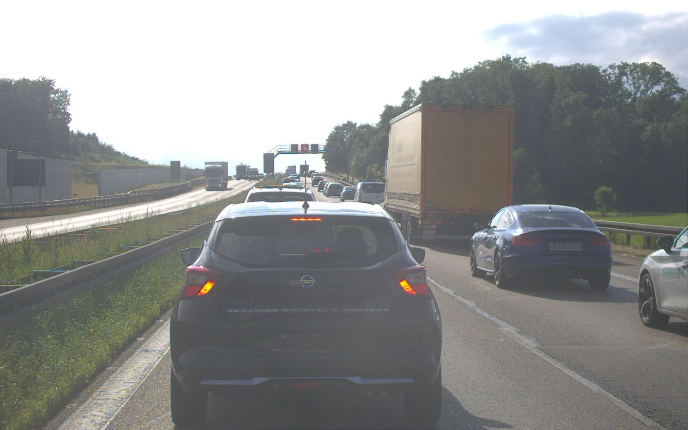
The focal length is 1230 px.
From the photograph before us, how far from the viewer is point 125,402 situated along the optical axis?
29.4ft

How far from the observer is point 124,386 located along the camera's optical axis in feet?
32.0

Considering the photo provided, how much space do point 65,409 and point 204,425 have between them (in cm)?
154

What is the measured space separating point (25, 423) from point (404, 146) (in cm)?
2636

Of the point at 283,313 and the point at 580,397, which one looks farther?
the point at 580,397

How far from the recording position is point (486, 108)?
1325 inches

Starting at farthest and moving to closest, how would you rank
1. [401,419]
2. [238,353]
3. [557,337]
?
[557,337], [401,419], [238,353]

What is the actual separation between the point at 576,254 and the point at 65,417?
1215cm

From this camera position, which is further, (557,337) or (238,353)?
(557,337)

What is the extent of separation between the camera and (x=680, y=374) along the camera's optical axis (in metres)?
10.6

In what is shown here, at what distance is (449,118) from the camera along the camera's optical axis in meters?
33.6

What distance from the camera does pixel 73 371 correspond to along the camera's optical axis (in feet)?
31.4

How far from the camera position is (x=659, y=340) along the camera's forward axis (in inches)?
523

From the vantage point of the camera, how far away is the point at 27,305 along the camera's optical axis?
1004 centimetres

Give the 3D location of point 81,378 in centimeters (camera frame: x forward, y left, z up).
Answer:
(941, 199, -128)

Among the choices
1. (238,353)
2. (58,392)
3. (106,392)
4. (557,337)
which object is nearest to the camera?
(238,353)

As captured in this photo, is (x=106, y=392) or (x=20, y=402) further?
(x=106, y=392)

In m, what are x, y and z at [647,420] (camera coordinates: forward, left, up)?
(8.40, -2.09, -1.43)

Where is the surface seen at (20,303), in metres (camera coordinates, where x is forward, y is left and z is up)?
(9.77, 2.56, -0.73)

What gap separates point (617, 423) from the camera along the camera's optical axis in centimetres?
830

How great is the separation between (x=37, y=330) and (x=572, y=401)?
4.47 meters

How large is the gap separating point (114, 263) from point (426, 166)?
20501 mm

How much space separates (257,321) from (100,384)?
280cm
